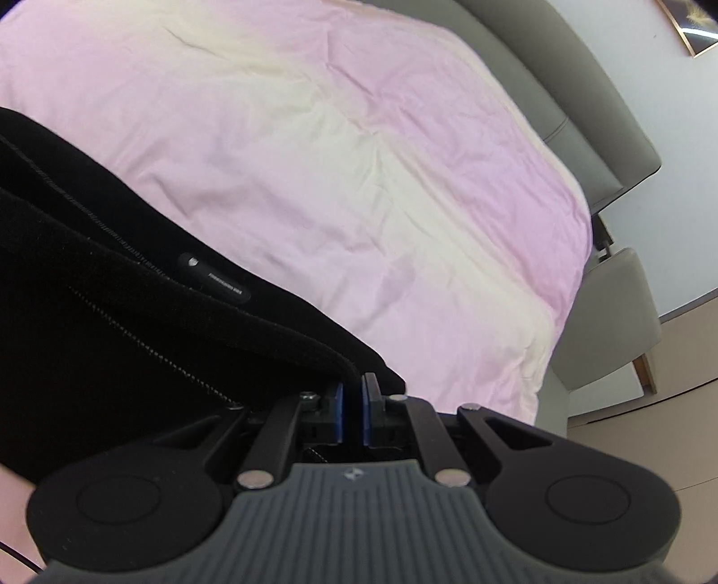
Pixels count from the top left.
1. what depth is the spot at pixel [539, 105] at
694 millimetres
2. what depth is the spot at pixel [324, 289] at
320 millimetres
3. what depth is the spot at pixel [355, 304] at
335 millimetres
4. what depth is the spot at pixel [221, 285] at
259 millimetres
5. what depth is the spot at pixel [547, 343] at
546 millimetres
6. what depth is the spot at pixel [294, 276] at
307 millimetres
